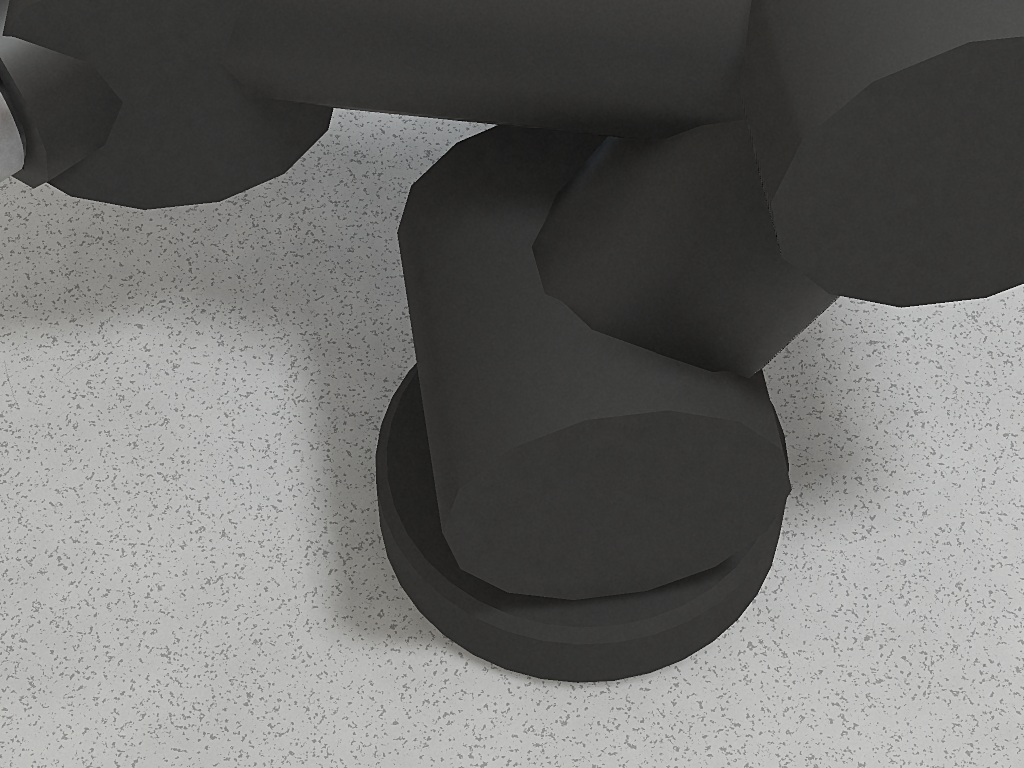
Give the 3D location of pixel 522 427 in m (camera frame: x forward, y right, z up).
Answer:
(0.639, 0.003, -0.012)

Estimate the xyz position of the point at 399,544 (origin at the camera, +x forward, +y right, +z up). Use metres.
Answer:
(0.738, -0.037, -0.053)

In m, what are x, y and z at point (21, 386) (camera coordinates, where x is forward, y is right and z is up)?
(0.812, -0.178, -0.001)

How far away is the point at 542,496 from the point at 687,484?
44 mm

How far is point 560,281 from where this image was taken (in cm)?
65.3

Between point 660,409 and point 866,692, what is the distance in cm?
16.4

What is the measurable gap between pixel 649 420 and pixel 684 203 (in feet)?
0.210

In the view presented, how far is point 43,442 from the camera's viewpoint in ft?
2.619

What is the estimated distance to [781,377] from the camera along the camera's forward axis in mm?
814

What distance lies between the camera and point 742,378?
0.660 metres

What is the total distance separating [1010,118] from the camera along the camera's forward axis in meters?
0.547

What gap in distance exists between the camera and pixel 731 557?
0.731 meters

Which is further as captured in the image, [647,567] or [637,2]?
[647,567]

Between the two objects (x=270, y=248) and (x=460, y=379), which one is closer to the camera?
(x=460, y=379)

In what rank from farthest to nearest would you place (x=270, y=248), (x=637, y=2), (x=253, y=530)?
(x=270, y=248) > (x=253, y=530) > (x=637, y=2)

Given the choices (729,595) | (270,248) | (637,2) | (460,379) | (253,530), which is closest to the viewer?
(637,2)

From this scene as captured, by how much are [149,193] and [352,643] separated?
0.167 metres

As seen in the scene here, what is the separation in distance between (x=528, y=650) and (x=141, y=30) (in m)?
0.234

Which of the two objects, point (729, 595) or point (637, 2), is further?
point (729, 595)

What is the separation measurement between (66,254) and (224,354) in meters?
0.078

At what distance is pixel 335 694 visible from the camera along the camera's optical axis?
29.21 inches

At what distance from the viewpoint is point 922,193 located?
56.7 cm

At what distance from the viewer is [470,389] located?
25.98 inches
